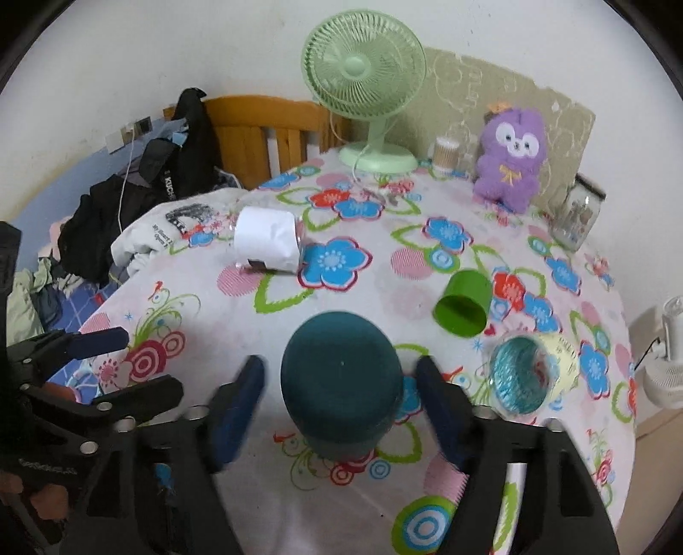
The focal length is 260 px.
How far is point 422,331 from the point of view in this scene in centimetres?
24.4

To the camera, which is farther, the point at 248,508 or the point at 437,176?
the point at 437,176

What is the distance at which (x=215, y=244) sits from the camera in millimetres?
323

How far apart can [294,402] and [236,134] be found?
0.95 metres

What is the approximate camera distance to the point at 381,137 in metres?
0.48

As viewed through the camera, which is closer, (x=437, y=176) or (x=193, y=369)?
(x=193, y=369)

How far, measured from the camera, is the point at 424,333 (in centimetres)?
24.2

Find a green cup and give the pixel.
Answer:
(463,303)

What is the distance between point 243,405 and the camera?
0.08 metres

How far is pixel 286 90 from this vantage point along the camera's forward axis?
1.919 ft

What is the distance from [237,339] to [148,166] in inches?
36.25

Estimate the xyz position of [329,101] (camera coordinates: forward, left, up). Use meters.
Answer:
(0.384, 0.019, 0.341)

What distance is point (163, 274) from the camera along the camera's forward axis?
11.18 inches

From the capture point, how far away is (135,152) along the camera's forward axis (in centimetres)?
76.4

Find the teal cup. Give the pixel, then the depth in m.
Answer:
[341,397], 0.094 m

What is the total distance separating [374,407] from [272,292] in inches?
7.97

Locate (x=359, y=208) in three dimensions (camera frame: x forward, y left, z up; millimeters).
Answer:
(385, -29, 127)

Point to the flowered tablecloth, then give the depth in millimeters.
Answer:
[384,299], 268 millimeters

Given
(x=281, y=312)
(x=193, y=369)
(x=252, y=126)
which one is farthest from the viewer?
(x=252, y=126)

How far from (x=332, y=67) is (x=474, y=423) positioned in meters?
0.49
